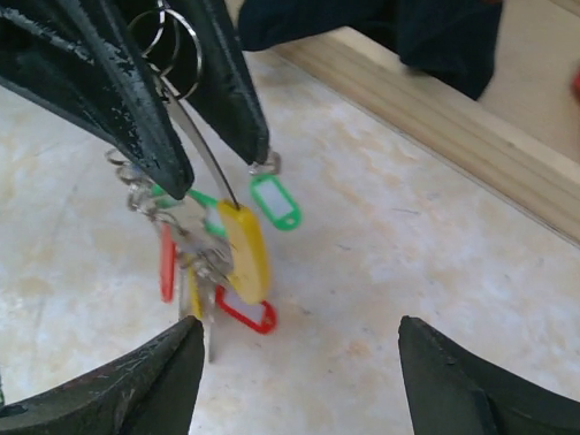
Q1. If a gradient fades the image to black at its top edge, which of the green tag at pixel (268, 192) or the yellow tag at pixel (249, 279) would be dimmed more?
A1. the green tag

Q2. If the photo were a map with north at the top, would the red tag at pixel (259, 317) be north of the green tag at pixel (268, 192)?
A2. no

